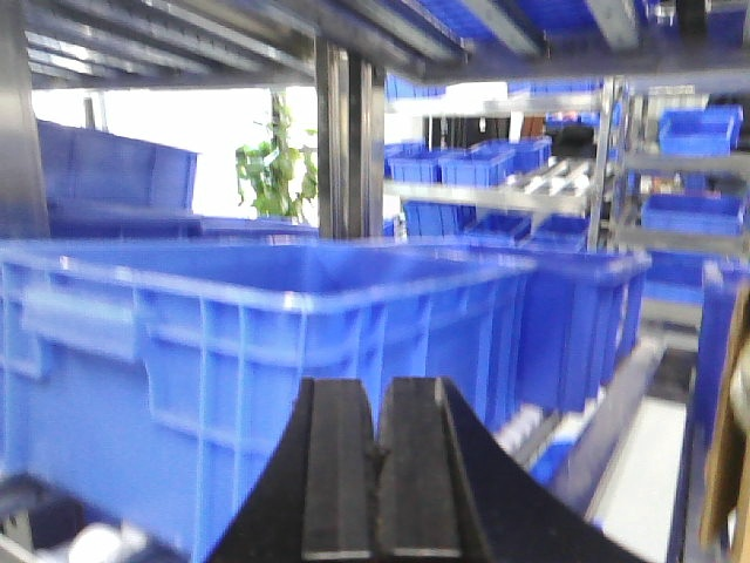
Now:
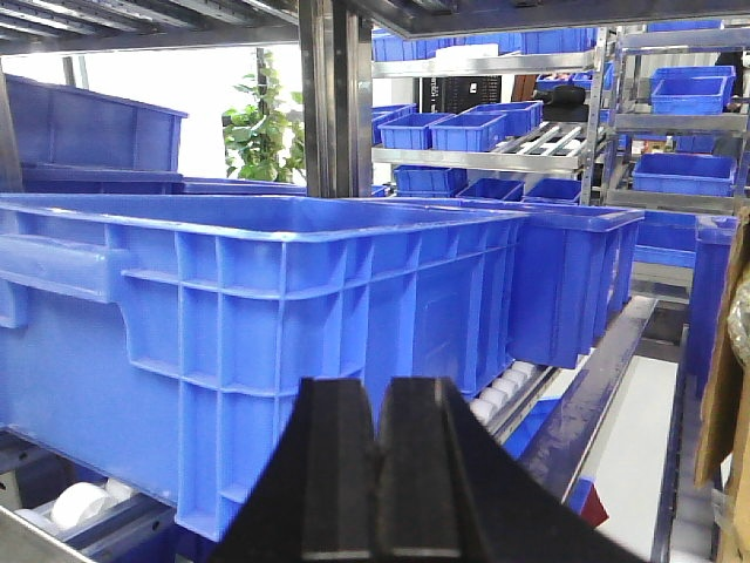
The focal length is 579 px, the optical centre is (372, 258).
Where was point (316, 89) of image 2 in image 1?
[331, 134]
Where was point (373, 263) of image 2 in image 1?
[386, 323]
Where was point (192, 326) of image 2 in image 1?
[213, 386]
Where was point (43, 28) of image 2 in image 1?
[68, 73]
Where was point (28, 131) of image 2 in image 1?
[50, 171]
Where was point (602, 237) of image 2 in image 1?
[610, 288]
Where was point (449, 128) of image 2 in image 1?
[458, 166]
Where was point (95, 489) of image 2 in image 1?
[112, 537]
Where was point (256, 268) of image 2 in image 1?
[276, 332]
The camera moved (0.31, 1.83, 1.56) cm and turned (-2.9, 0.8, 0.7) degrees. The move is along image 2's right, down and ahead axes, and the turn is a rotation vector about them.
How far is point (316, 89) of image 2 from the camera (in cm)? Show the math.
Same point in image 1: (331, 134)
Lens distortion: small
Corrected for the turn = (331, 134) rotated by (2.9, -0.8, -0.7) degrees = (321, 103)
Parallax in y = 103 - 89 = 14 px
Pixels from centre = 103 - 258 = -155 px
Depth = (focal length * move down - pixels from centre * move ahead) / parallax = (579 * 1.83 - (-155) * 1.56) / 14 = (1059.57 - (-241.8)) / 14 = 1301.37 / 14 = 93.0 cm
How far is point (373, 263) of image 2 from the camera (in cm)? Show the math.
Same point in image 1: (386, 323)
Lens distortion: small
Corrected for the turn = (386, 323) rotated by (2.9, -0.8, -0.7) degrees = (378, 293)
Parallax in y = 293 - 263 = 30 px
Pixels from centre = 293 - 258 = 35 px
Depth = (focal length * move down - pixels from centre * move ahead) / parallax = (579 * 1.83 - 35 * 1.56) / 30 = (1059.57 - 54.6) / 30 = 1004.97 / 30 = 33.5 cm
